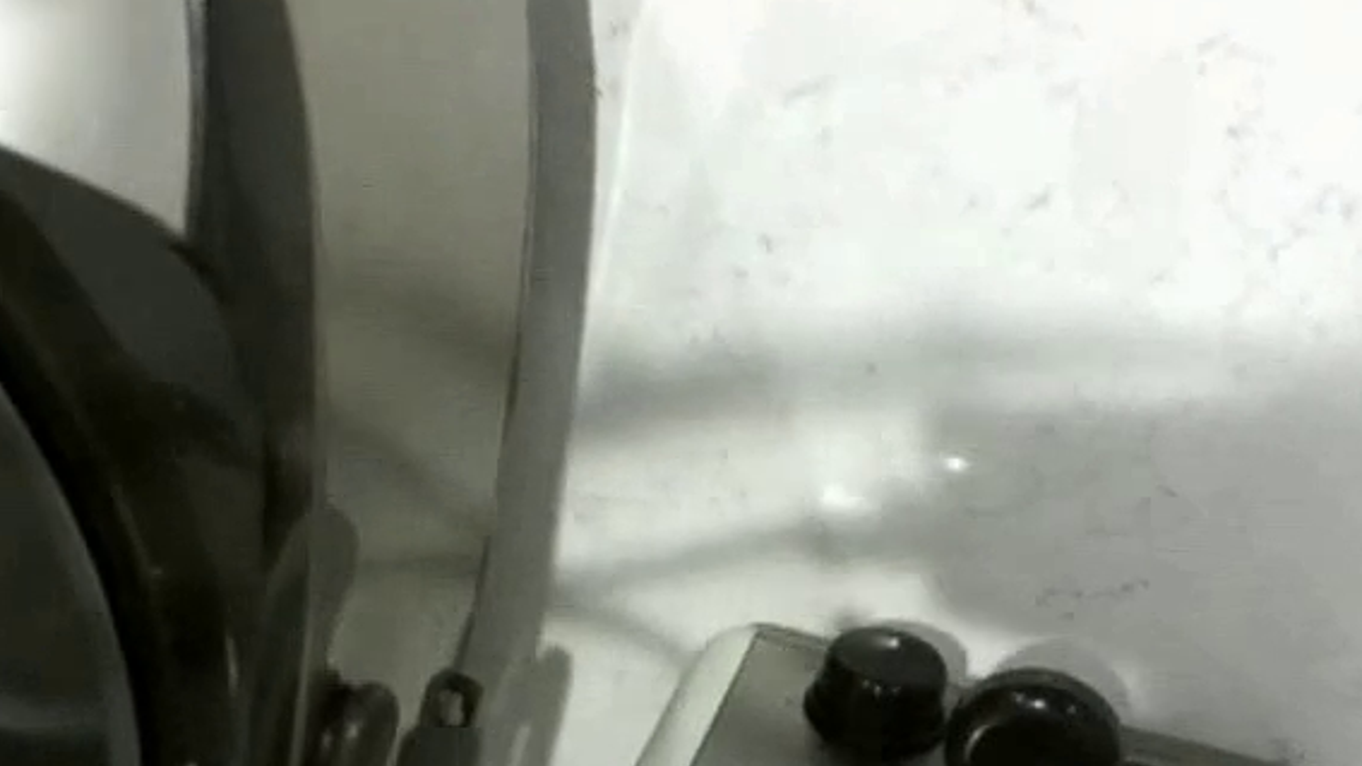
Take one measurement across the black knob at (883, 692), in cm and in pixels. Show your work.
Physical span ~ 3.0 cm
Edge pixels: (850, 760), (913, 634)
Span in the image = sqrt((913 - 850)**2 + (760 - 634)**2) = 141 px
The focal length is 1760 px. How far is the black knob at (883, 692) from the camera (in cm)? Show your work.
Distance = focal length * physical span / span in the image = 1760 * 3.0 / 141 = 37.4 cm
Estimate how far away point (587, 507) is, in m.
0.423
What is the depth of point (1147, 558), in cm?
38.9
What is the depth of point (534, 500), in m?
0.427
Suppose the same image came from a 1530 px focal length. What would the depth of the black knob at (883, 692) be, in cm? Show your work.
Distance = focal length * physical span / span in the image = 1530 * 3.0 / 141 = 32.6 cm
